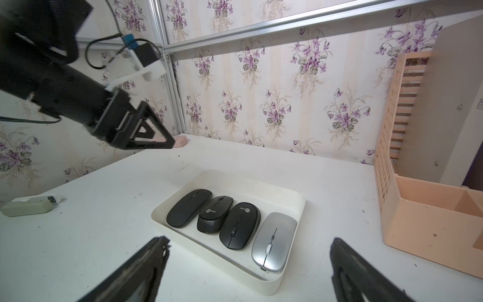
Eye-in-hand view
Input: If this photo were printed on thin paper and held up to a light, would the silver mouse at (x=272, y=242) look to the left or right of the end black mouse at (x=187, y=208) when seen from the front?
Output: right
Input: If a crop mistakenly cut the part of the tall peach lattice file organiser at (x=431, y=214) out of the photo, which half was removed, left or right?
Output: right
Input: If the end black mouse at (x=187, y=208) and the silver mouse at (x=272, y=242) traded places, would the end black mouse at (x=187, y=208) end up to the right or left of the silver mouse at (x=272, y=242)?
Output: right
